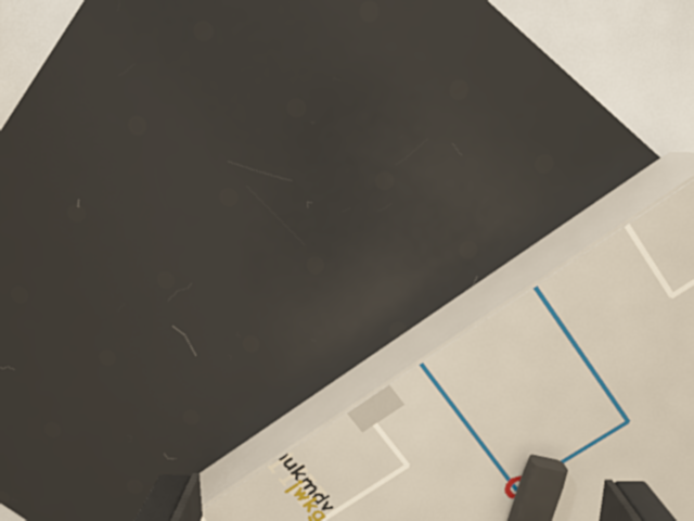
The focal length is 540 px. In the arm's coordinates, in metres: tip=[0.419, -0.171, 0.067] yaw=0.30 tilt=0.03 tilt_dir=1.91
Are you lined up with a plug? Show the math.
Plug: at (539, 490)
Going straight down, the gripper lands at: (380, 340)
Error right in the picture ≈ 0.050 m
Error up in the picture ≈ -0.035 m
Picture right, in the arm's axes = (cos(yaw), sin(yaw)) = (cos(0.30), sin(0.30)) = (0.955, 0.296)
Picture up, in the arm's axes = (-sin(yaw), cos(yaw)) = (-0.296, 0.955)
Move = error right × picture right + error up × picture up = 0.050 × (0.955, 0.296) + (-0.035) × (-0.296, 0.955) = (0.058, -0.019) m
New position = tip + move = (0.419, -0.171) + (0.058, -0.019) = (0.477, -0.190) m
Length of the move = √(0.058² + (-0.019)²) = 0.061 m
Lined up (within 0.02 m)? 0.061 ≥ 0.02, so no
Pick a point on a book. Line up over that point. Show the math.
Book: at (506, 385)
Going straight down, the gripper lands at: (380, 340)
Error right in the picture ≈ 0.039 m
Error up in the picture ≈ -0.004 m
Picture right, in the arm's axes = (cos(yaw), sin(yaw)) = (cos(0.30), sin(0.30)) = (0.955, 0.296)
Picture up, in the arm's axes = (-sin(yaw), cos(yaw)) = (-0.296, 0.955)
Move = error right × picture right + error up × picture up = 0.039 × (0.955, 0.296) + (-0.004) × (-0.296, 0.955) = (0.038, 0.008) m
New position = tip + move = (0.419, -0.171) + (0.038, 0.008) = (0.457, -0.163) m
Length of the move = √(0.038² + 0.008²) = 0.039 m
Lined up already (within 0.02 m)? 0.039 ≥ 0.02, so no
